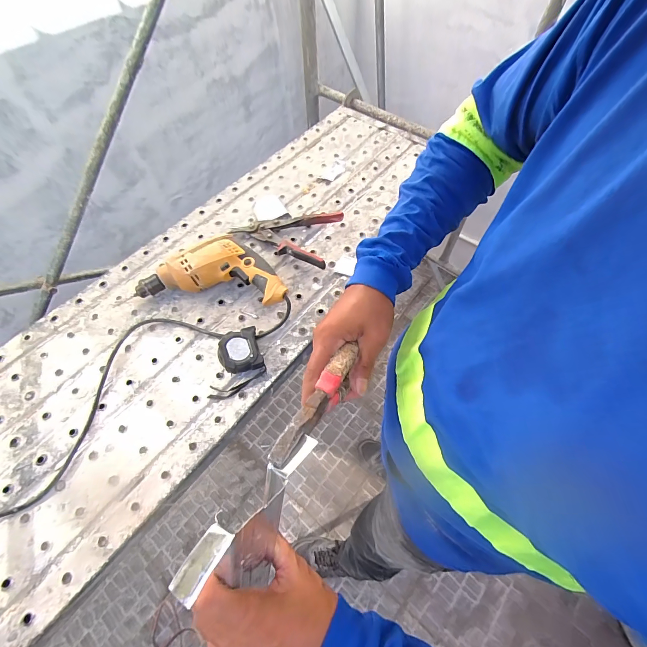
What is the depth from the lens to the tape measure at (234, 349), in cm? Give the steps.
Edges: (218, 357), (258, 347)
Real span parallel to the image plane ≈ 6.9 cm
Apparent span = √((258 − 218)² + (357 − 347)²) = 41 px
Focal length ≈ 330 px
Distance from the camera = focal length × real span / apparent span = 330 × 6.9 / 41 = 55.5 cm
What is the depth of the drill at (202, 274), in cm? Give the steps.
Edges: (139, 282), (288, 292)
Real span parallel to the image plane ≈ 27.2 cm
Apparent span = √((288 − 139)² + (292 − 282)²) = 149 px
Distance from the camera = focal length × real span / apparent span = 330 × 27.2 / 149 = 60.2 cm
